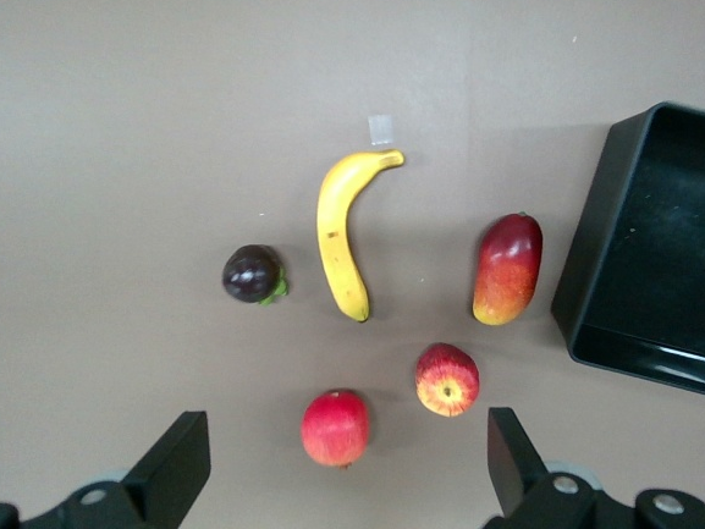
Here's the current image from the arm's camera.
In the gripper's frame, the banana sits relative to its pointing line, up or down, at 96 millimetres up.
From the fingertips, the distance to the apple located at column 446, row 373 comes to 339 millimetres.
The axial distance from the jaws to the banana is 323 millimetres.
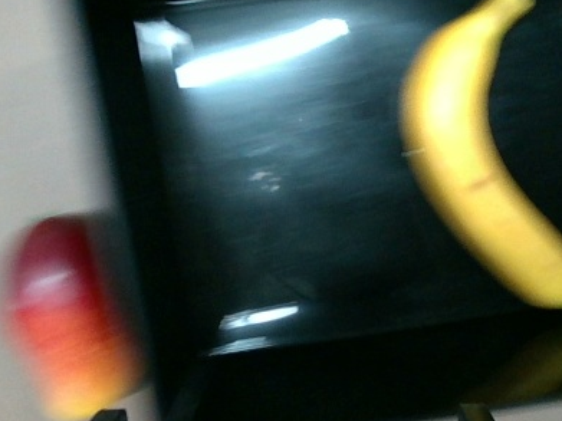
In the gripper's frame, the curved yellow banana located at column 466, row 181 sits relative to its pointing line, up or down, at 64 millimetres up.
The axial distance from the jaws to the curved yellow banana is 158 millimetres.
